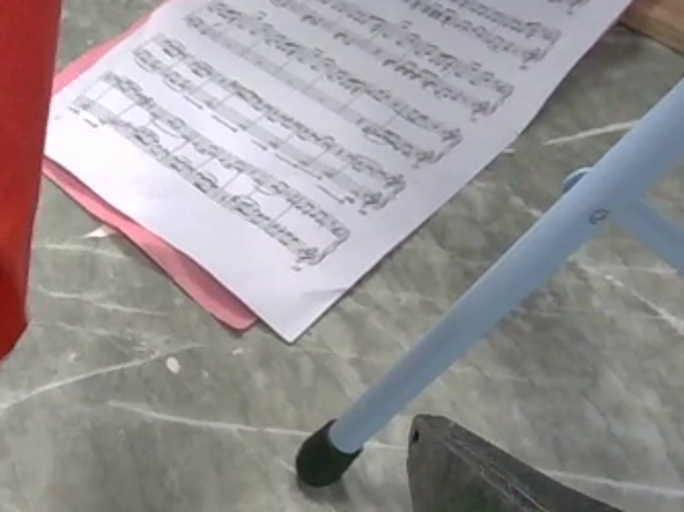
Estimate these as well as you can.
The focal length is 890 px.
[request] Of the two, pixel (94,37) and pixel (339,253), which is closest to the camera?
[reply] pixel (339,253)
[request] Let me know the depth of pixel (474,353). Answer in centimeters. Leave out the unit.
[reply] 38.9
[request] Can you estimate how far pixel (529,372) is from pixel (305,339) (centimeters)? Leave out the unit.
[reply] 9.4
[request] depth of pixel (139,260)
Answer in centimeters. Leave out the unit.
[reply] 41.8
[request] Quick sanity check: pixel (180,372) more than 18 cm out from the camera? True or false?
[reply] true
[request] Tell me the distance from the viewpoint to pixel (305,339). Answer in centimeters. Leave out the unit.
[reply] 39.1
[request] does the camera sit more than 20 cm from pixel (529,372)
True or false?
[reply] true
